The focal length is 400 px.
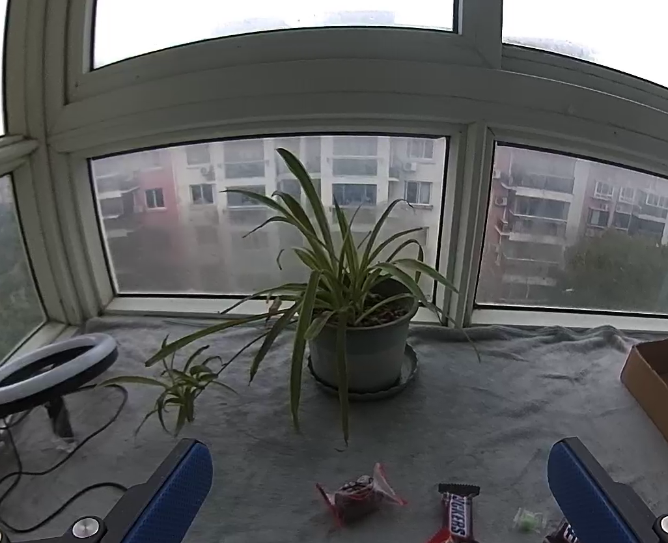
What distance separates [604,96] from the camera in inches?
16.60

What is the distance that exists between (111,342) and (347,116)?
1.473ft

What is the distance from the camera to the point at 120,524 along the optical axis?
0.067m

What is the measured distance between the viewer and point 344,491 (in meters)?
0.325

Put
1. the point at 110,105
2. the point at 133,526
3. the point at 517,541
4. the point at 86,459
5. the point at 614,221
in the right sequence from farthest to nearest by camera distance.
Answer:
the point at 614,221 > the point at 110,105 > the point at 86,459 > the point at 517,541 > the point at 133,526

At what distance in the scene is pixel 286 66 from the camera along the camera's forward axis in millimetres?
474

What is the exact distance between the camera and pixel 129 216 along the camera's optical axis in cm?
66.9

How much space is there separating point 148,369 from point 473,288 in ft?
1.693

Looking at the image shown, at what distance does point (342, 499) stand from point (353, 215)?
419 mm

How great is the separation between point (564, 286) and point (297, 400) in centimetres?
50.7

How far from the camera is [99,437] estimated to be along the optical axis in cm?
41.8

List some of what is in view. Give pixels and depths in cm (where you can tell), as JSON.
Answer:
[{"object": "white ring light", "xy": [44, 371]}, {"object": "grey-green pot", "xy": [360, 342], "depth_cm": 44.2}]

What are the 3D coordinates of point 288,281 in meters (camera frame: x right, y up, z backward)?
(-0.077, -0.016, -0.684)

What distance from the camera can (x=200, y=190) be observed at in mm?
635

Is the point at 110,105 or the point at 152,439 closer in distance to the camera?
the point at 152,439

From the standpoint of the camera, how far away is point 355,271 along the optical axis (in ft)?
1.476

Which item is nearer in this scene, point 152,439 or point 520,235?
point 152,439

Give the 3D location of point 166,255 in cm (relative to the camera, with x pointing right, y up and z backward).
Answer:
(-30.8, 3.6, -69.3)
